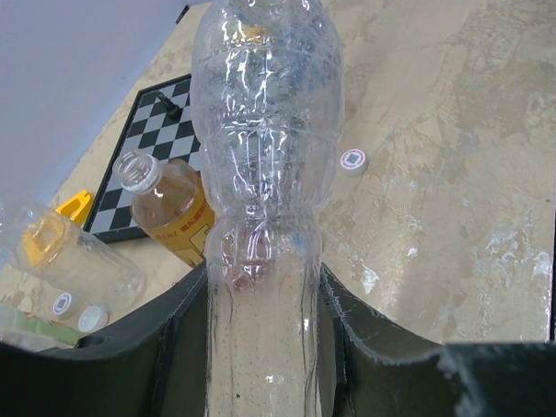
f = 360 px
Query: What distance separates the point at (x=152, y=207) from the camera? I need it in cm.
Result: 26.6 centimeters
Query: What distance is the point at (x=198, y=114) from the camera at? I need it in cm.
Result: 12.7 centimeters
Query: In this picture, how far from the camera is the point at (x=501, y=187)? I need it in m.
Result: 0.330 meters
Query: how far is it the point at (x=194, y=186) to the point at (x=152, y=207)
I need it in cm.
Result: 3.5 centimeters
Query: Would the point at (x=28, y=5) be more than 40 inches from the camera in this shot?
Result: Nope
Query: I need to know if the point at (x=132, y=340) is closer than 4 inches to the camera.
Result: Yep
